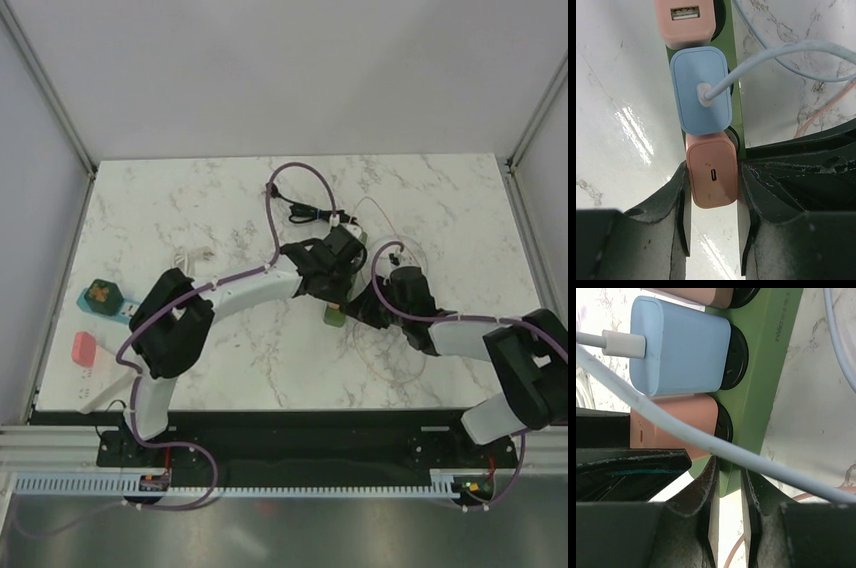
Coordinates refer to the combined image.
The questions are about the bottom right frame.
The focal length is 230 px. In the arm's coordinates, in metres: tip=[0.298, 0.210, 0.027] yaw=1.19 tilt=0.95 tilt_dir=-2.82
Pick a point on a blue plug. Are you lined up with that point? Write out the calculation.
Blue plug: pixel (680, 346)
Where the gripper would land, going straight down: (731, 460)
Offset right in the image ≈ 0.007 m, ignoring height (the point only appears left of the landing spot because of the viewpoint)
Offset up in the image ≈ 0.065 m
Image right, in the arm's axes = (cos(yaw), sin(yaw)) = (cos(1.19), sin(1.19)) = (0.372, 0.928)
Image up, in the arm's axes = (-sin(yaw), cos(yaw)) = (-0.928, 0.372)
Move = offset right × image right + offset up × image up = 0.007 × (0.372, 0.928) + 0.065 × (-0.928, 0.372) = (-0.058, 0.031) m
Goal = tip + move = (0.298, 0.210) + (-0.058, 0.031) = (0.240, 0.241) m
Length of the move = √((-0.058)² + 0.031²) = 0.066 m
Lined up (within 0.02 m)? 0.066 ≥ 0.02, so no
